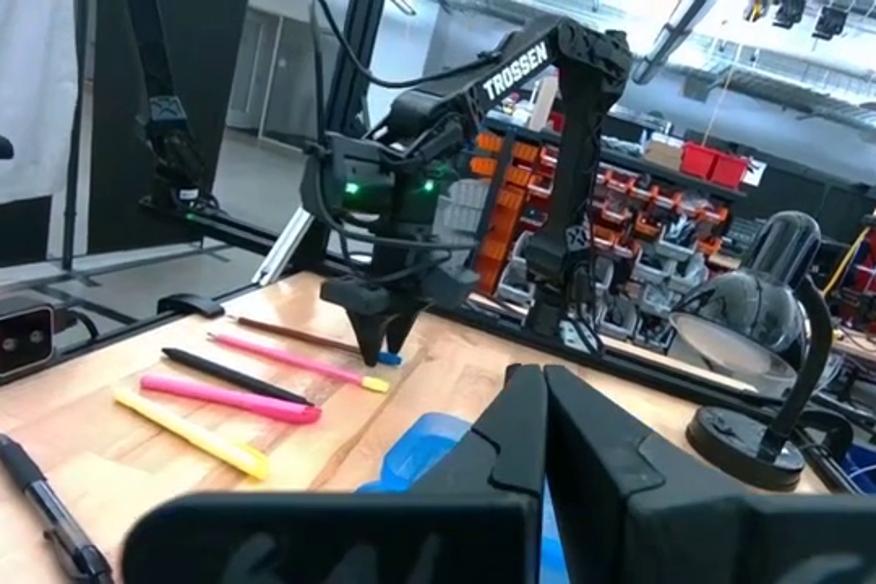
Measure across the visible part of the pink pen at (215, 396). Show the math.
True span ~ 13.5 cm
Edge pixels: (141, 381), (319, 417)
Span in the image = sqrt((319 - 141)**2 + (417 - 381)**2) = 182 px
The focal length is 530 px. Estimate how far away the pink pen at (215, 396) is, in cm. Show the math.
Distance from the camera = focal length * true span / span in the image = 530 * 13.5 / 182 = 39.3 cm
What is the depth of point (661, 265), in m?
2.10
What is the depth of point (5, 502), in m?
0.27
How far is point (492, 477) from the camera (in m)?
0.06
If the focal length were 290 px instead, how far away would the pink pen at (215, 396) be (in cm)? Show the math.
Distance from the camera = focal length * true span / span in the image = 290 * 13.5 / 182 = 21.5 cm
